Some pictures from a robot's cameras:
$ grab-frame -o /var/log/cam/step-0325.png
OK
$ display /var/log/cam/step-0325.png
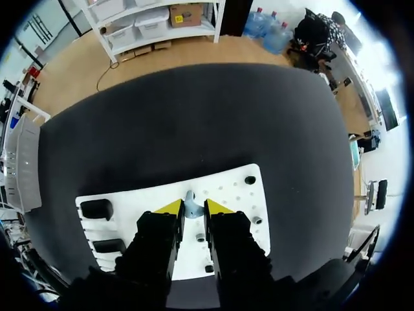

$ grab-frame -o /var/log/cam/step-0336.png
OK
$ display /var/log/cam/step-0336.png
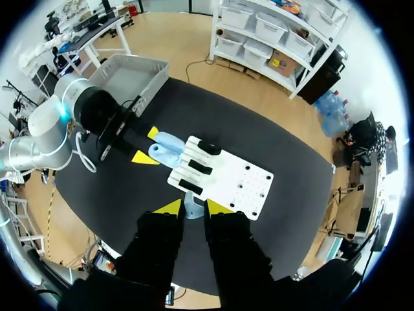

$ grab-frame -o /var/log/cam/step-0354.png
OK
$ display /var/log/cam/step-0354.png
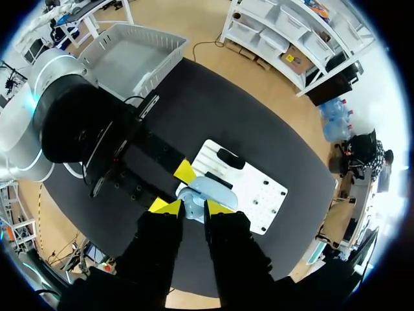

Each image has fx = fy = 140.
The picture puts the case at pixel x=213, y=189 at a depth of 11.0 cm.
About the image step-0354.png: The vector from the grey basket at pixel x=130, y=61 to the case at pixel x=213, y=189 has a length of 46.3 cm.
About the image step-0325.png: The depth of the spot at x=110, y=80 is 104.0 cm.
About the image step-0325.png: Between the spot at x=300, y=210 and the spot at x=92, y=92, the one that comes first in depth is the spot at x=300, y=210.
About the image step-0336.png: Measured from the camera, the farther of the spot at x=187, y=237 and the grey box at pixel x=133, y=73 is the grey box at pixel x=133, y=73.
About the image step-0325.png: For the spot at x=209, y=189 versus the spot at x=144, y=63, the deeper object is the spot at x=144, y=63.
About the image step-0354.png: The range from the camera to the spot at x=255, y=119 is 36.1 cm.
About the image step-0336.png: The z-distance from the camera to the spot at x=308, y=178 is 39.6 cm.
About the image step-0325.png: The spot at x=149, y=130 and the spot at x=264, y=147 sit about 17.1 cm from each other.
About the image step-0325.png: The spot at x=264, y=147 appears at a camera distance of 18.9 cm.
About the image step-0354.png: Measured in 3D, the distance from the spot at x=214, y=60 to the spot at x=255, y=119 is 120.7 cm.
